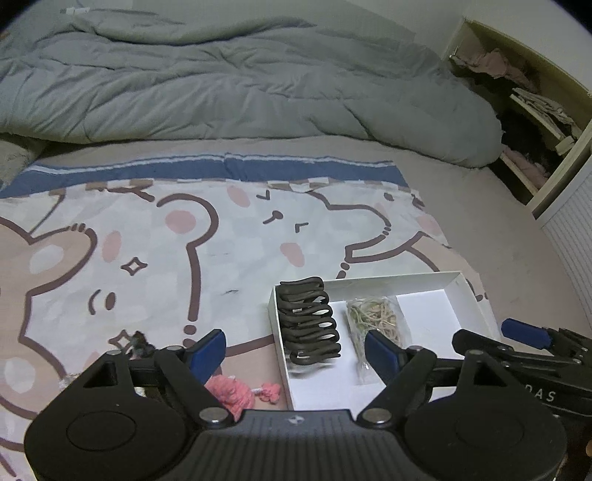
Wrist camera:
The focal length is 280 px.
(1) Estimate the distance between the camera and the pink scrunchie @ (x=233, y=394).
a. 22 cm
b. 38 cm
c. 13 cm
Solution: a
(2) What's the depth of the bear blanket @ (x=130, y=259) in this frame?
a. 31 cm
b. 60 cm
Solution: a
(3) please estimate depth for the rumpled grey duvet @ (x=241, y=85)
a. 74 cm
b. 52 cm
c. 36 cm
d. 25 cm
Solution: b
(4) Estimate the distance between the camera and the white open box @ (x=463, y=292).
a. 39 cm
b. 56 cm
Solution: a
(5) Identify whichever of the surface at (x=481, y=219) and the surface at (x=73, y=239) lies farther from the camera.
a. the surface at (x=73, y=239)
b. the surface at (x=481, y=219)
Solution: b
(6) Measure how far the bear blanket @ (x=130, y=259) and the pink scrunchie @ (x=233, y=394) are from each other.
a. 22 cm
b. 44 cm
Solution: a
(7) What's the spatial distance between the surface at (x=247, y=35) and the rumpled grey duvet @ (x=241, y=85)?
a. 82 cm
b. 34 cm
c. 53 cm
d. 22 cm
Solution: b
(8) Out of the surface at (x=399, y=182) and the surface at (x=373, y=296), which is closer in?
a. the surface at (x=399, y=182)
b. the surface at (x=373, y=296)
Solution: b
